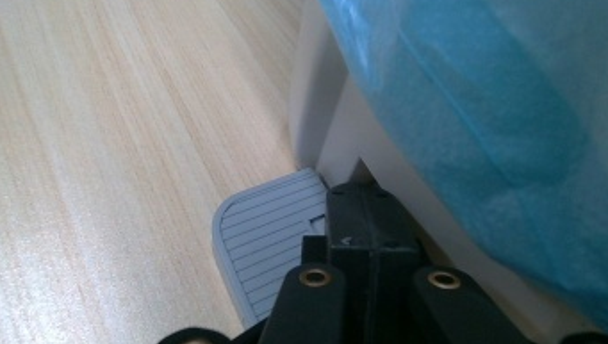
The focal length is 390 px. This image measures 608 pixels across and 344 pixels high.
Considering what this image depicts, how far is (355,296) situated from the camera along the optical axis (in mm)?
71

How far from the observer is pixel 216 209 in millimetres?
120

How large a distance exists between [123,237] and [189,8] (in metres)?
0.109

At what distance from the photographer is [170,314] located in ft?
0.330

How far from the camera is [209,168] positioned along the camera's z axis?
0.128m

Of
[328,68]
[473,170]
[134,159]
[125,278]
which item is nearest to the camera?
[473,170]

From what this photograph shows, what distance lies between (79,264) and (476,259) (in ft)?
0.321

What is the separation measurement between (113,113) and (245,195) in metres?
0.058

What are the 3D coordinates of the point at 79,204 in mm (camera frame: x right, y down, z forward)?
(-64, 9, 113)

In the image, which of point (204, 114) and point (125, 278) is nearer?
point (125, 278)

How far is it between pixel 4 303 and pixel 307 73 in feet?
0.301

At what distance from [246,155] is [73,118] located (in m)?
0.057

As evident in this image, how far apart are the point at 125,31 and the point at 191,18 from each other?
1.07 inches

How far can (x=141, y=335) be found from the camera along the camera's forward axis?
97 mm

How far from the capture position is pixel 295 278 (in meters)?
0.063

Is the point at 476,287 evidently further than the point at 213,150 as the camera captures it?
No

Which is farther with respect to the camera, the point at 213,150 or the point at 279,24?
the point at 279,24

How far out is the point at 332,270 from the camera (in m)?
0.065

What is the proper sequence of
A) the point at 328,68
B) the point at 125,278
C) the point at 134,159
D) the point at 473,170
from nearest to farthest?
the point at 473,170
the point at 328,68
the point at 125,278
the point at 134,159

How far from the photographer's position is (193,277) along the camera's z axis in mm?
107

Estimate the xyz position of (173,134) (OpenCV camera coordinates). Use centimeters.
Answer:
(-4.4, -1.3, 13.3)

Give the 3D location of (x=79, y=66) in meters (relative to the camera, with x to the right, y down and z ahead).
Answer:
(-0.080, -0.037, 0.141)

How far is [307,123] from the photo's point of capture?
9.9cm
